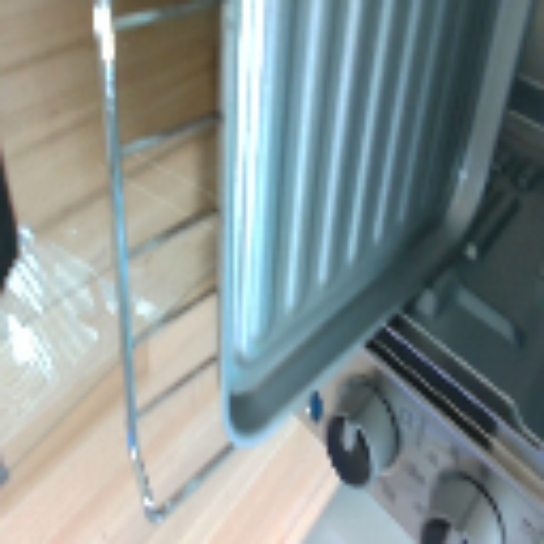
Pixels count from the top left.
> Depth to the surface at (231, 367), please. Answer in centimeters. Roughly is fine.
20 cm
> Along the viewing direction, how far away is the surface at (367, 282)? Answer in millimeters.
261 mm
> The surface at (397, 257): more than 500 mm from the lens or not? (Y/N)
N
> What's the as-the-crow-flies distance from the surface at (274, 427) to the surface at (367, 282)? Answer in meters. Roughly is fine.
0.08 m
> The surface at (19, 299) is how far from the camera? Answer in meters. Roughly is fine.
0.23 m
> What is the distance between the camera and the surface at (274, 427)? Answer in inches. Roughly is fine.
8 in
